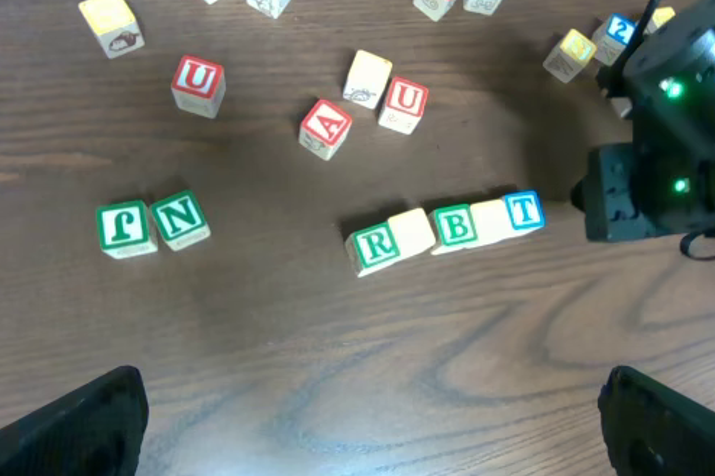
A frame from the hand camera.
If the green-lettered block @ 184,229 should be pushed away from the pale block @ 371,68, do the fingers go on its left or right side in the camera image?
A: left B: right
B
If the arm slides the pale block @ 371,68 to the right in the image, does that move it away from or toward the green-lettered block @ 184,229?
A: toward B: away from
B
